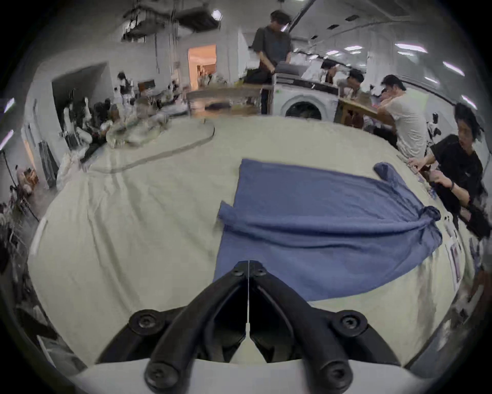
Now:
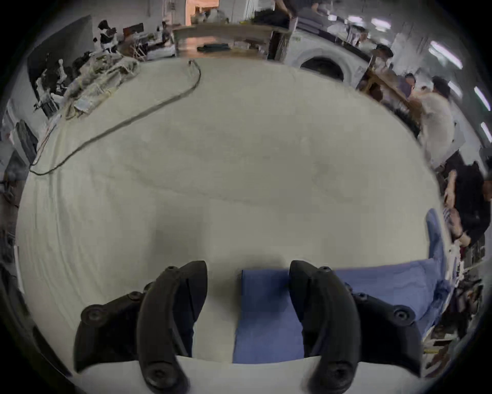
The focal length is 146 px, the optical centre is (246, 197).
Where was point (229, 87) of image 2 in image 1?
[235, 135]
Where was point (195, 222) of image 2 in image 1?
[224, 179]
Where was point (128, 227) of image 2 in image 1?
[192, 183]
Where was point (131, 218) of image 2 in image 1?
[194, 180]
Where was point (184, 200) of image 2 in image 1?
[220, 174]
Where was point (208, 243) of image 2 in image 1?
[230, 184]
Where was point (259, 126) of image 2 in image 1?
[251, 151]
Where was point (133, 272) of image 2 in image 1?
[193, 197]
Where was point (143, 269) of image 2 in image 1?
[199, 195]
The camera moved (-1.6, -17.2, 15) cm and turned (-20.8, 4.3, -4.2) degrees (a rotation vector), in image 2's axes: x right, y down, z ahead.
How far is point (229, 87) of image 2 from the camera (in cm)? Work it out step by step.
Same point in image 1: (235, 135)
Lens distortion: too large to triangulate
Depth by eye ≈ 23.7 cm
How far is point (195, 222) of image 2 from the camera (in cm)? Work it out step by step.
Same point in image 1: (224, 179)
Lens distortion: small
With the camera's turn undone = (224, 179) rotated by (20.8, -4.3, 4.2) degrees = (213, 117)
Disparity in y = 117 - 222 = -105 px
Pixels from centre = 117 - 197 = -80 px
Depth = (focal length × move down - pixels from centre × move ahead) / disparity = (146 × (-17.2) - (-80) × 15) / (-105) = (-2511.2 - (-1200)) / (-105) = -1311.2 / (-105) = 12.5 cm
